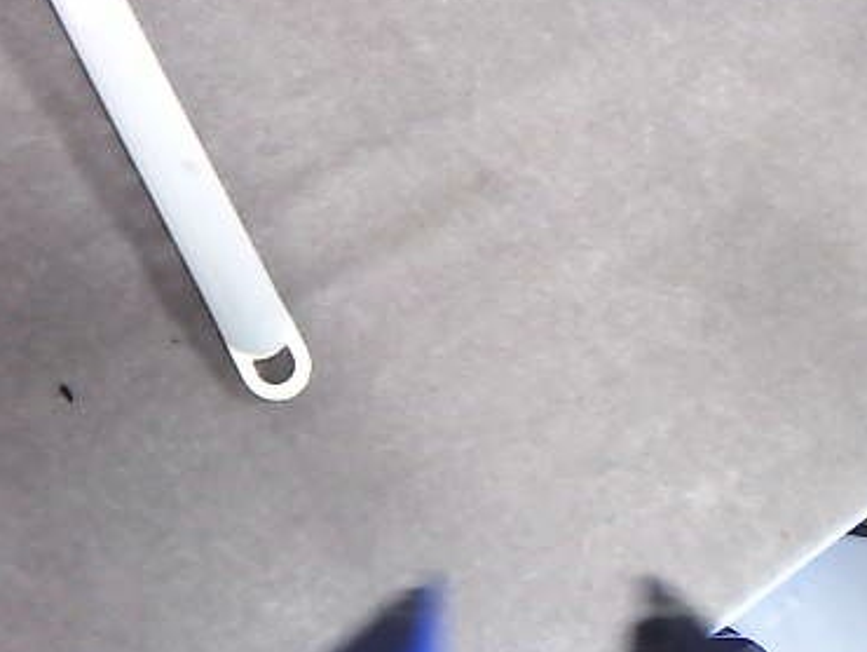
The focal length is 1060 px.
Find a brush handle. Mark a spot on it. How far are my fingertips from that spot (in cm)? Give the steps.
Where the fingertips would meet: at (535, 613), depth ≈ 13.3 cm
Brush handle: at (144, 130), depth ≈ 29.3 cm
Forward = object depth − fingertip depth = 29.3 − 13.3 = 16.0 cm
Right of the fingertips ≈ -10.7 cm
Down from the fingertips ≈ -10.0 cm
Total distance = √(forward² + right² + down²) = √(16.0² + (-10.7)² + (-10.0)²) = 21.7 cm
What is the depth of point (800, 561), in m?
0.328
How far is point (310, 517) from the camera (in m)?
0.292
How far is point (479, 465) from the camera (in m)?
0.309
